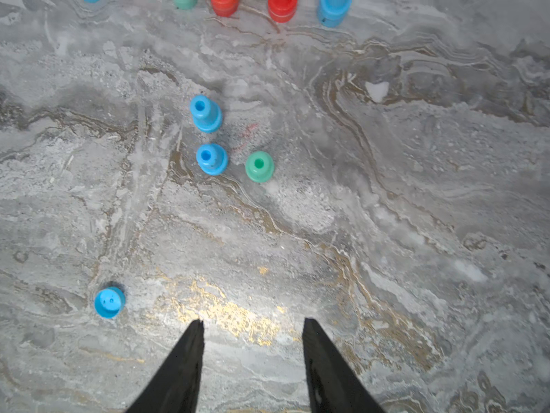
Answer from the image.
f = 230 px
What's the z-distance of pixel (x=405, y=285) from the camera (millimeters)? 231 millimeters
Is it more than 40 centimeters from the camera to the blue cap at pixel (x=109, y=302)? Nope
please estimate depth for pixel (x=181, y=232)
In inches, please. 8.5 inches
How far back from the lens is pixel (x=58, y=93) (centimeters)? 20.0 centimeters
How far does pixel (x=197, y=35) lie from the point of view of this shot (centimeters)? 20.6 centimeters
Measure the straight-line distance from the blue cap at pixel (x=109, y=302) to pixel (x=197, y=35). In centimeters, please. 25.1 centimeters
